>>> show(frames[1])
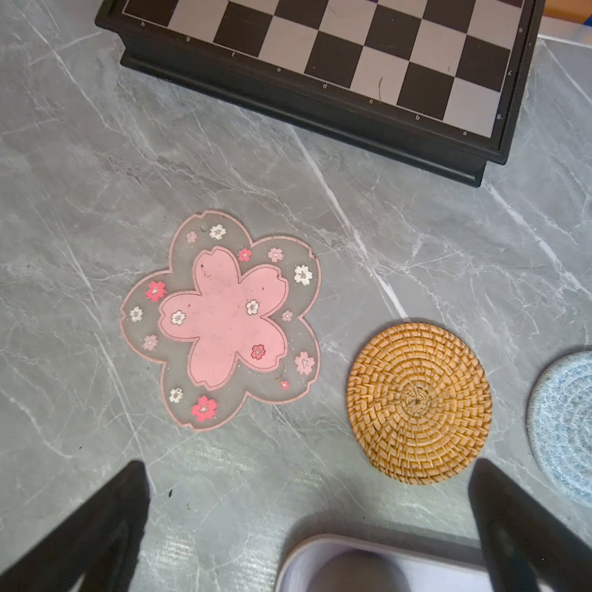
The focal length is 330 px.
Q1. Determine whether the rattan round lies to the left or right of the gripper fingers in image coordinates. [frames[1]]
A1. right

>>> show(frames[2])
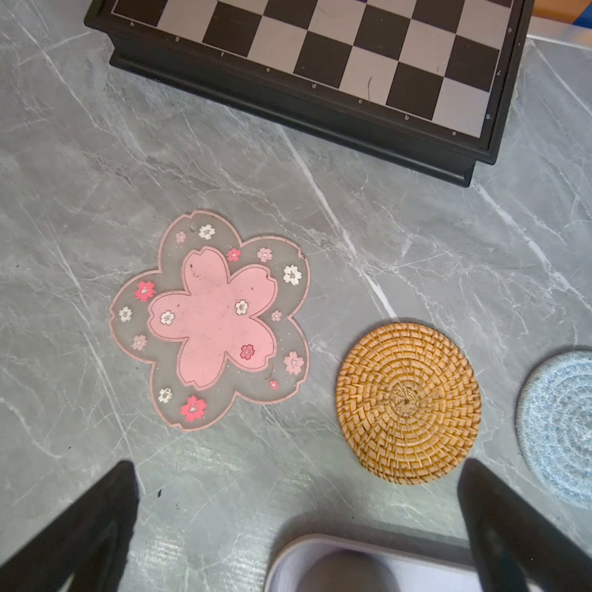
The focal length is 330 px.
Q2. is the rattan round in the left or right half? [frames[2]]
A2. right

